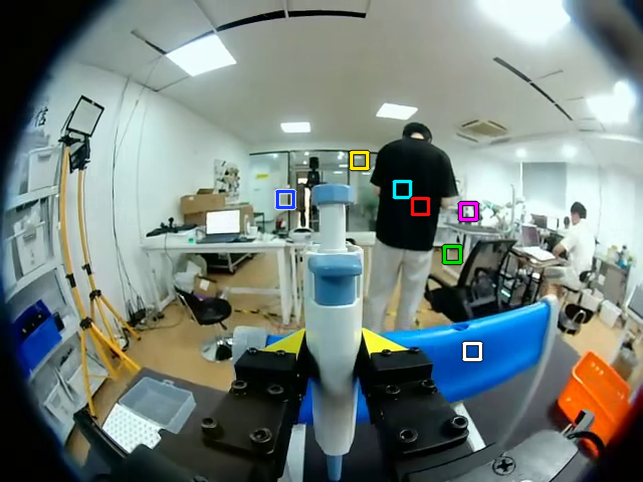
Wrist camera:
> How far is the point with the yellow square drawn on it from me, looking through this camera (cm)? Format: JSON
{"value_cm": 528}
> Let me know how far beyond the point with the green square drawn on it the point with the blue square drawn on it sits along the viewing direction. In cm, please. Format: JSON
{"value_cm": 157}
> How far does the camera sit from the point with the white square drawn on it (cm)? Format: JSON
{"value_cm": 12}
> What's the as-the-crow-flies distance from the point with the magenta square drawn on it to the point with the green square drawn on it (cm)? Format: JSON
{"value_cm": 121}
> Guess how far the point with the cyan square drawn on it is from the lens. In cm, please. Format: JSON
{"value_cm": 106}
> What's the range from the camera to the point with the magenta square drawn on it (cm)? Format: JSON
{"value_cm": 414}
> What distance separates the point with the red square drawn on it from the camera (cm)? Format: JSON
{"value_cm": 106}
